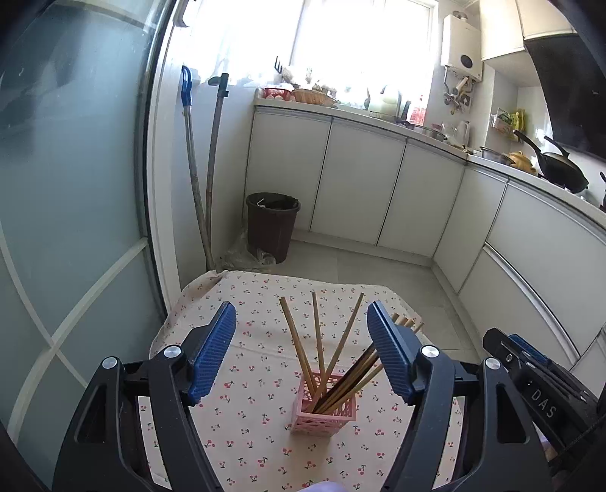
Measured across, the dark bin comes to 0.213 m.
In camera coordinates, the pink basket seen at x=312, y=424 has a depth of 0.252 m.
